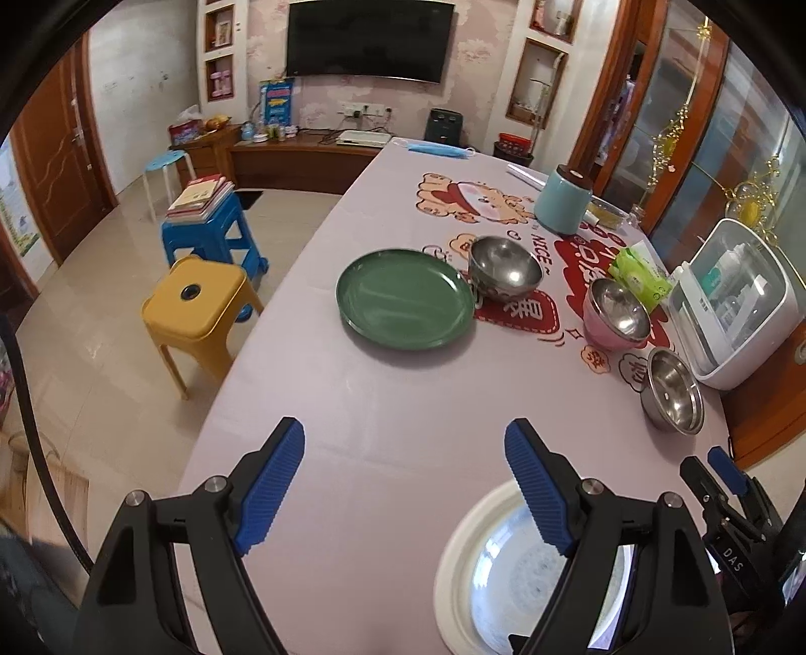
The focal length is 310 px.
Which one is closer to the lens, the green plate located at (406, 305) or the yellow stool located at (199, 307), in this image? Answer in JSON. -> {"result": "green plate"}
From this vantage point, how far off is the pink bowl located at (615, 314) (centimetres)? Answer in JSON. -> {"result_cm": 40.2}
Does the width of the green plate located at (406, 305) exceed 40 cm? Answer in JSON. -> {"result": false}
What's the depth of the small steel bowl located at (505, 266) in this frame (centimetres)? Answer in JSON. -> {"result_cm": 42.9}
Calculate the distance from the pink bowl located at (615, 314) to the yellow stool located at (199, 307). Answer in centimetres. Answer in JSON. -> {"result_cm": 95.1}
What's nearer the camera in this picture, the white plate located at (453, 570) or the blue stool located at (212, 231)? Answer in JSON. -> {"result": "white plate"}
